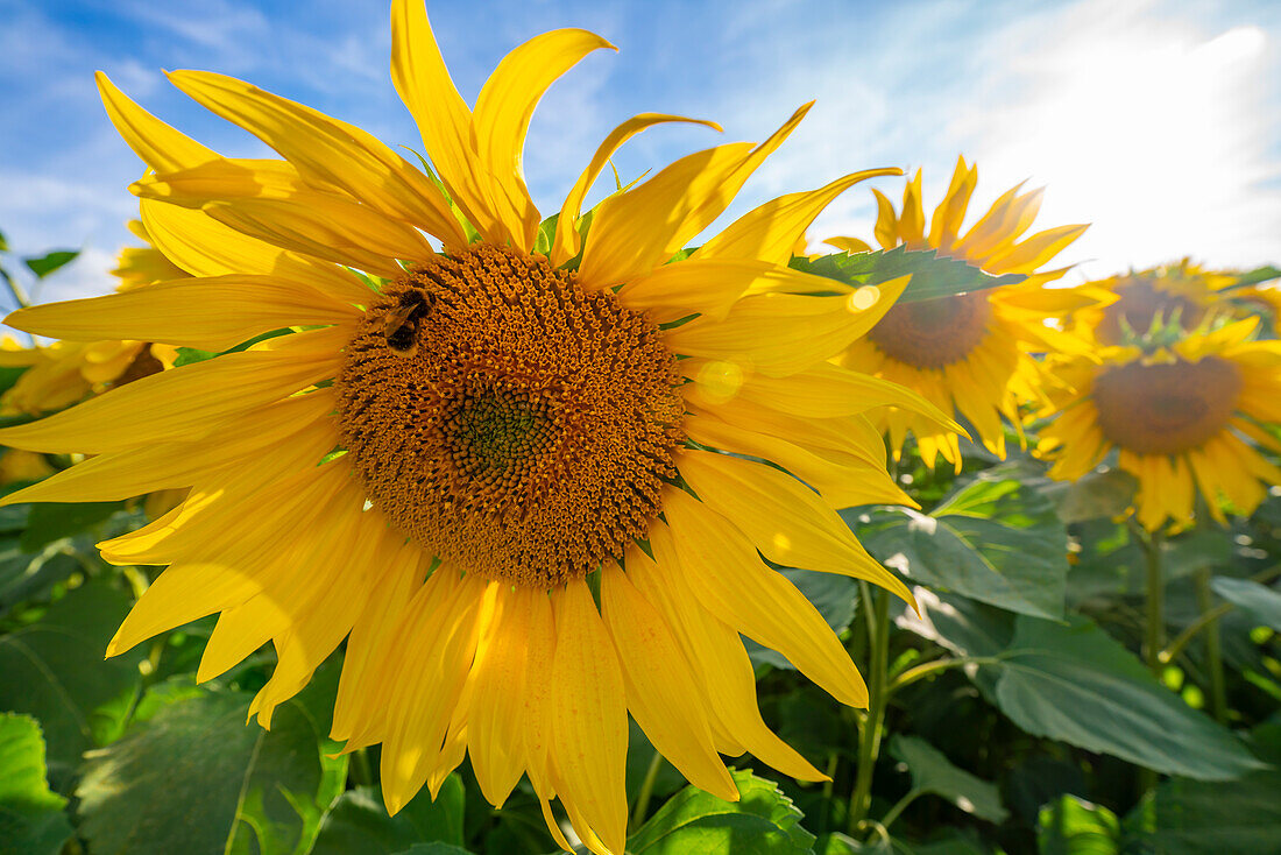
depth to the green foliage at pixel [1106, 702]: 571mm
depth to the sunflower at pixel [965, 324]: 573mm
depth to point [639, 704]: 369mm
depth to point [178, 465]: 351mm
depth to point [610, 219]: 309mm
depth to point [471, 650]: 384mm
